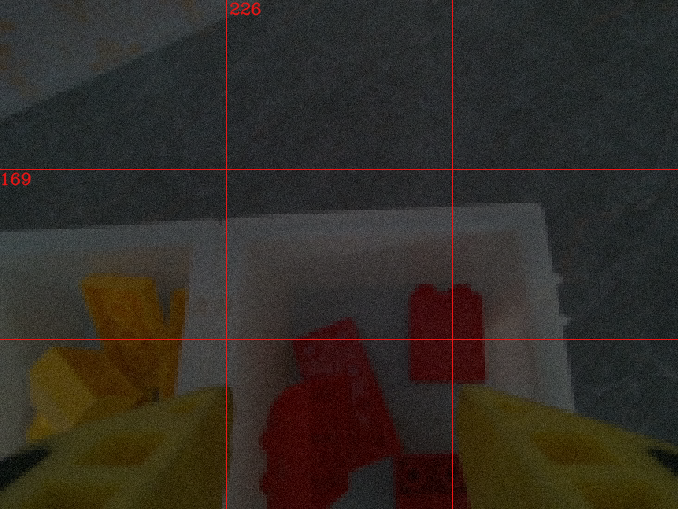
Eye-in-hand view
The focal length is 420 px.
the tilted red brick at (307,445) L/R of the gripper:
left
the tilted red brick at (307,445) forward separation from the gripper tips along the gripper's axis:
33 mm
